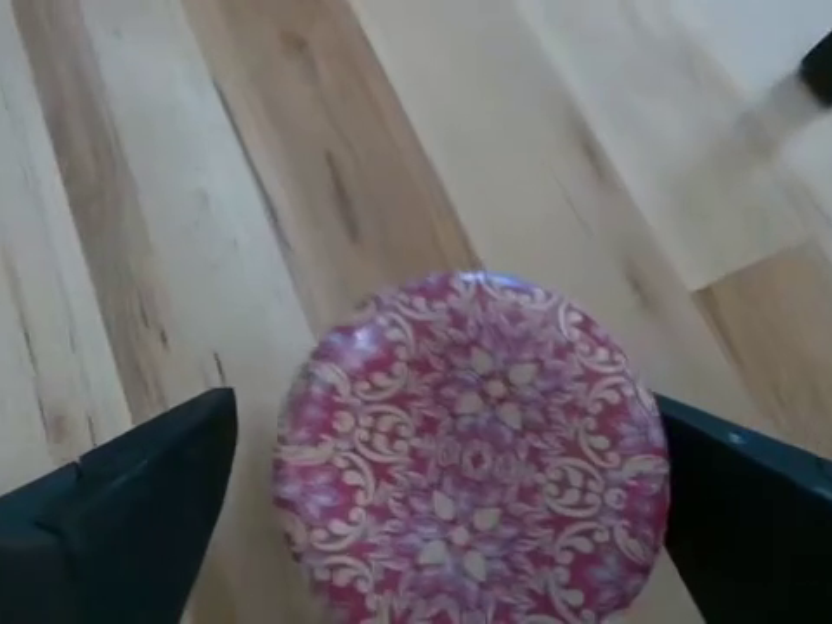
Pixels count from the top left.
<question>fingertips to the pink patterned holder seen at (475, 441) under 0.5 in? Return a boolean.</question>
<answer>False</answer>
